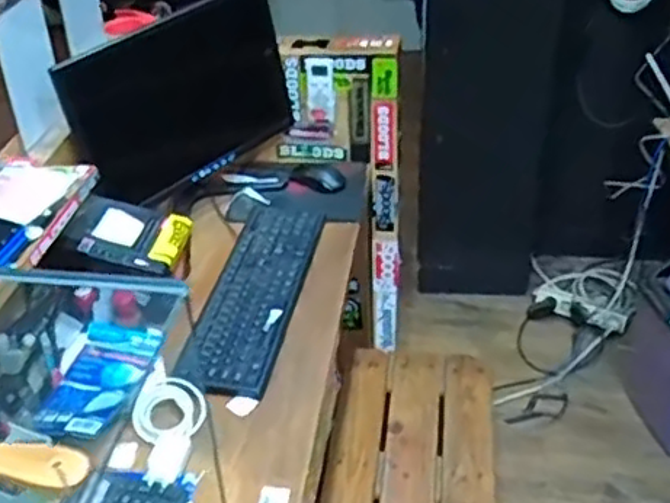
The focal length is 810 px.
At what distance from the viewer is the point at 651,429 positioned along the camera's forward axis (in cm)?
214.1

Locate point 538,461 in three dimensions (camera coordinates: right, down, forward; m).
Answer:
(0.506, 0.524, 2.074)

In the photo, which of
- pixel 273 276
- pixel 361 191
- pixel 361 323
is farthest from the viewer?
pixel 361 323

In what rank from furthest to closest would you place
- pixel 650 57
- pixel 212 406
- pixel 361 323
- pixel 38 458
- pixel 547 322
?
pixel 547 322 > pixel 650 57 > pixel 361 323 > pixel 212 406 > pixel 38 458

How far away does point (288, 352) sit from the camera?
119.1 centimetres

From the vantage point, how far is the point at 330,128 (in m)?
1.638

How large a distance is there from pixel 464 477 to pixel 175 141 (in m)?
0.953

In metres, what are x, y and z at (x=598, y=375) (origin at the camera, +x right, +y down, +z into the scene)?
(0.731, 0.347, 2.325)

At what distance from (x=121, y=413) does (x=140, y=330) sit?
0.192 meters

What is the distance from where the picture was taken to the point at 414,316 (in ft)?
7.998

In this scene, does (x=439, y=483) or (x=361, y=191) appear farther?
(x=361, y=191)

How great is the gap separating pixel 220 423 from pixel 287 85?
2.580 feet

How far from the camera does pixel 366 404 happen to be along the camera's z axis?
152.8 centimetres

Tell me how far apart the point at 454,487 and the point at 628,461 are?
921 mm

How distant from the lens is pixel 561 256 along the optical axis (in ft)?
8.982

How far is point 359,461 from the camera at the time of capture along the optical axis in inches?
55.65

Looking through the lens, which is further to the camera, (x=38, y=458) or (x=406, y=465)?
(x=406, y=465)

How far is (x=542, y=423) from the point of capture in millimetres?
2161

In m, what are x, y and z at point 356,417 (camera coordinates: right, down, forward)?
(0.038, 0.300, 1.476)

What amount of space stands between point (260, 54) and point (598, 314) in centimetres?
132.1

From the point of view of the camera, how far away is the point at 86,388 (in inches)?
45.12

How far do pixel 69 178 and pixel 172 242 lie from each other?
20.6cm

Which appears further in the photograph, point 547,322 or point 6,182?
point 547,322
